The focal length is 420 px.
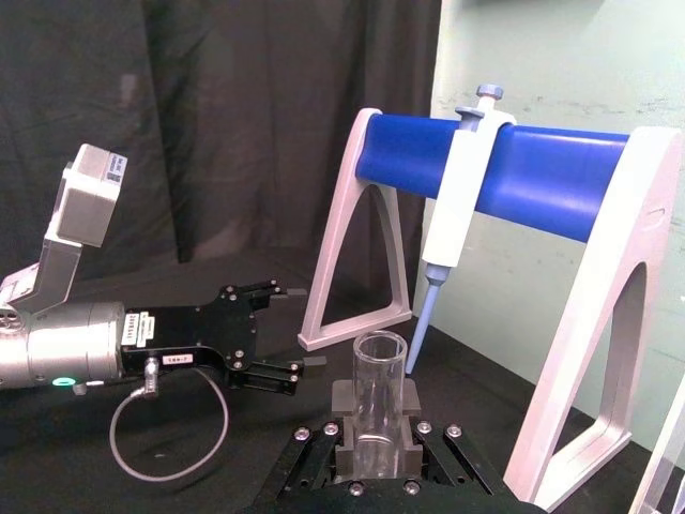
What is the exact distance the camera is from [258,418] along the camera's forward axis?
0.398 m

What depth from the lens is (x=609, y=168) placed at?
10.07 inches

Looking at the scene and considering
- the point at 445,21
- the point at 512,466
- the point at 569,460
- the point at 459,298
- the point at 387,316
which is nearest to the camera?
the point at 512,466

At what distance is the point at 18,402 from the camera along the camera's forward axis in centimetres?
40.3

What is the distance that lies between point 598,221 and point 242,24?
620 millimetres

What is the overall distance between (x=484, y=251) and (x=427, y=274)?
0.537 meters

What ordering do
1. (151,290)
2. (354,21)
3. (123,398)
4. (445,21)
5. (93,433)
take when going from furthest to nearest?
(445,21)
(354,21)
(151,290)
(123,398)
(93,433)

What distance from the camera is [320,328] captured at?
20.96 inches

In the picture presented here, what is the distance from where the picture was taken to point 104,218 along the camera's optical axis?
0.222 meters

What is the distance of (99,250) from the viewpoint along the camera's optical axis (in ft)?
2.165

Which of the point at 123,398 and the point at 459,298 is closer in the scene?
the point at 123,398

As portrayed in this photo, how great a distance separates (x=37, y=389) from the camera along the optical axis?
418mm

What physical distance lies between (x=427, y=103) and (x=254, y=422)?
0.668 meters

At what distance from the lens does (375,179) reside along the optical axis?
43.3 centimetres

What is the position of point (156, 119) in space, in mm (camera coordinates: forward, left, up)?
(638, 281, 211)

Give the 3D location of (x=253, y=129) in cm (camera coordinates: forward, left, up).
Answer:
(72.6, 15.3, 22.2)

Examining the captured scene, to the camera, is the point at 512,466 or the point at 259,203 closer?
the point at 512,466

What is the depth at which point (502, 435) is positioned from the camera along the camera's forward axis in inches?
15.32

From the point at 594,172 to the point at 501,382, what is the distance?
0.902ft

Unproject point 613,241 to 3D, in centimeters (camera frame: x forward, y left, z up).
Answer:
(24.2, -15.8, 0.9)

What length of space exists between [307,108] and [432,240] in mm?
514

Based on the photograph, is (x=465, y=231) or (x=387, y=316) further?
(x=387, y=316)

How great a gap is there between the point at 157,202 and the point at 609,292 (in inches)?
25.24
